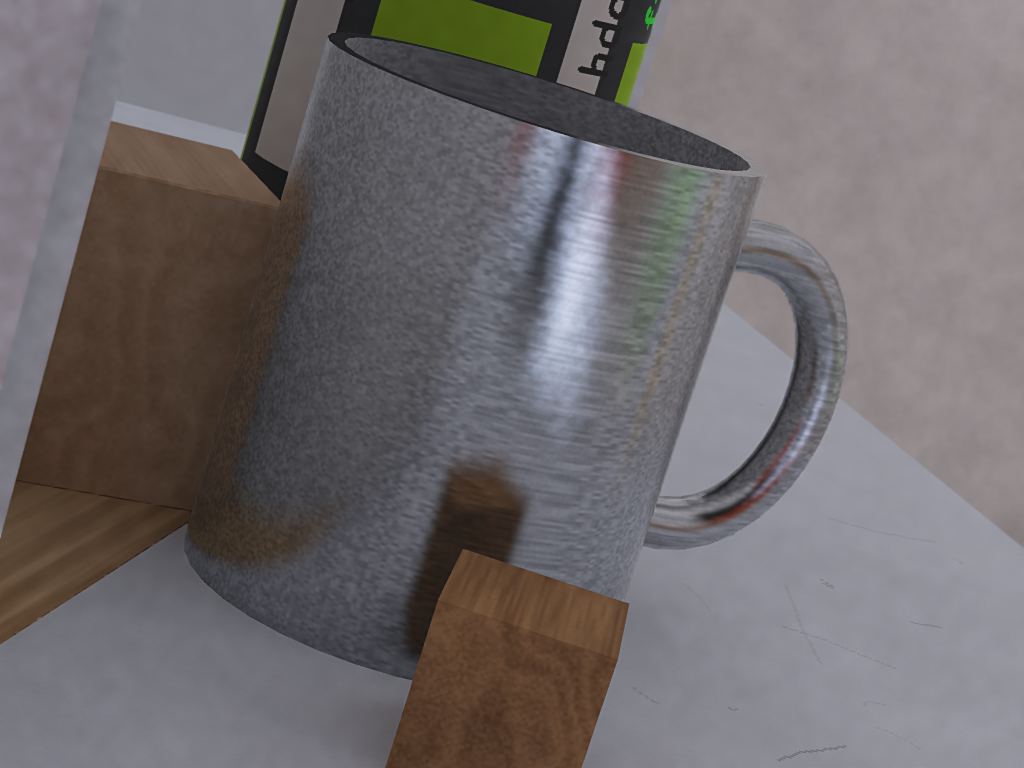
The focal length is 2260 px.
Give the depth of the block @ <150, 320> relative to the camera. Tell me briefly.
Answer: 40.2 centimeters.
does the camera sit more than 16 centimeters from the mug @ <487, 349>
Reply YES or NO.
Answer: YES
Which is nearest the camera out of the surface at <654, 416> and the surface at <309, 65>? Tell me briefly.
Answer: Looks like the surface at <654, 416>.
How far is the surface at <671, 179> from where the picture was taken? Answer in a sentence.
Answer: The depth is 35.6 centimeters.
